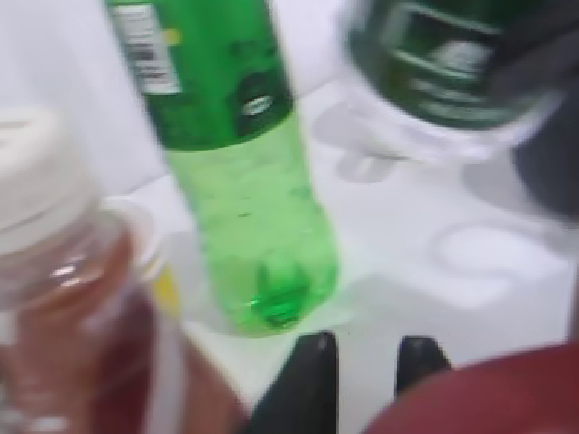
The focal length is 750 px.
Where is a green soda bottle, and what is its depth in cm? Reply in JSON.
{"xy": [208, 92], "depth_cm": 26.6}
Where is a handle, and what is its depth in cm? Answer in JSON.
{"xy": [509, 433], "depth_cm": 7.0}
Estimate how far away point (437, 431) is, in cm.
7.0
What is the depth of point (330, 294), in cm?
33.1
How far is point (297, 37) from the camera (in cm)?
53.6
